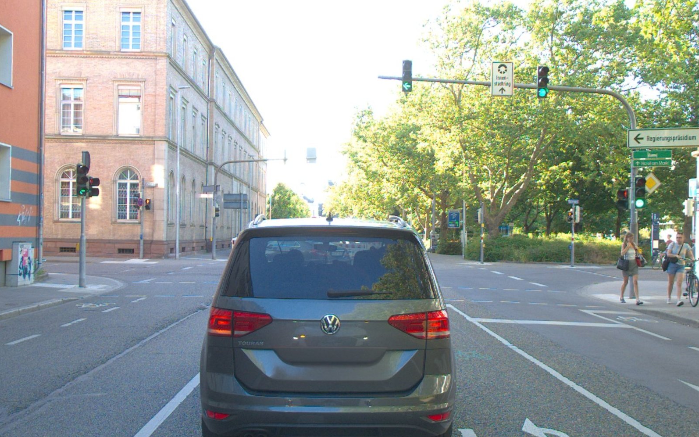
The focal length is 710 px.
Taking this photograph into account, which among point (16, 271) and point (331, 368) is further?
point (16, 271)

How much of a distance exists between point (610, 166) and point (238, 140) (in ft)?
109

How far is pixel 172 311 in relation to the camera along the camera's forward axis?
13.9 metres

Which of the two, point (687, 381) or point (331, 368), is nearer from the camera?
point (331, 368)

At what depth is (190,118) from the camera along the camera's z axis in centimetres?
4289

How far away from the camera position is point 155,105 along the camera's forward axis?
36.7m

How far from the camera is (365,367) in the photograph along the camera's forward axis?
14.2 ft

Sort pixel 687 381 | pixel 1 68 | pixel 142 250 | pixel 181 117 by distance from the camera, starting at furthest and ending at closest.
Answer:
pixel 181 117
pixel 142 250
pixel 1 68
pixel 687 381

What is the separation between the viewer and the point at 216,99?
5061 centimetres

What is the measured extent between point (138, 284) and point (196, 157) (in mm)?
25140

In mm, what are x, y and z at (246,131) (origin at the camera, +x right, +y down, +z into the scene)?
(-9939, -7951, 68308)

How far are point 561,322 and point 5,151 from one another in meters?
14.0

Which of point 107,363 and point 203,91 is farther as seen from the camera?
point 203,91

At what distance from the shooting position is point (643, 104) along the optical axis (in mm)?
47080

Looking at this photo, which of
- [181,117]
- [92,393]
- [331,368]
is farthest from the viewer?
[181,117]

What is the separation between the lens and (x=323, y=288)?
4459 mm

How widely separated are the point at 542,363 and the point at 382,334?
498cm

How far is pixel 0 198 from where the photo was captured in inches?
704

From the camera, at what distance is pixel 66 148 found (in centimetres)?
3651

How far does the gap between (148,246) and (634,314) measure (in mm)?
26912

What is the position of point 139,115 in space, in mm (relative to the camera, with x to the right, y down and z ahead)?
(-11066, -5159, 37205)

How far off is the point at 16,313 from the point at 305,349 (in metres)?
10.5

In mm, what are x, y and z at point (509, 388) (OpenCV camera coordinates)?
(1611, 1624, 7124)
